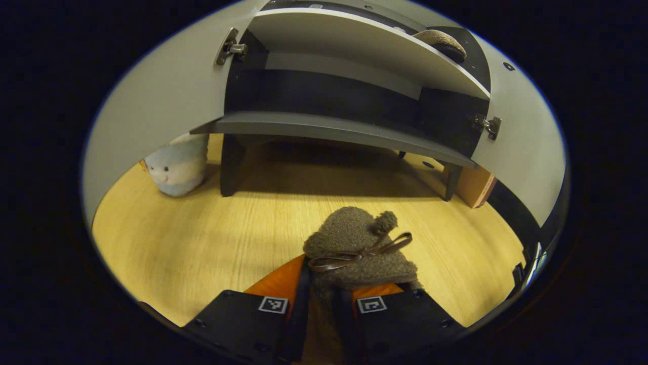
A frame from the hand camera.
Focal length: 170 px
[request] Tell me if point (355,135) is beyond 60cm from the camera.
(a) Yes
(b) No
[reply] b
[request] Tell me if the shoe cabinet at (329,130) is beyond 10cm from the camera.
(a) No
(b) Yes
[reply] b
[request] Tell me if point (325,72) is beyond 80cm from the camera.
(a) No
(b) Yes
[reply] a
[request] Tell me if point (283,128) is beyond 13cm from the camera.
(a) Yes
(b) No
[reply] a
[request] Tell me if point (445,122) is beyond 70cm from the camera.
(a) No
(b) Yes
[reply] a
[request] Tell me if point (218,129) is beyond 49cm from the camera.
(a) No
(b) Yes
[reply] a
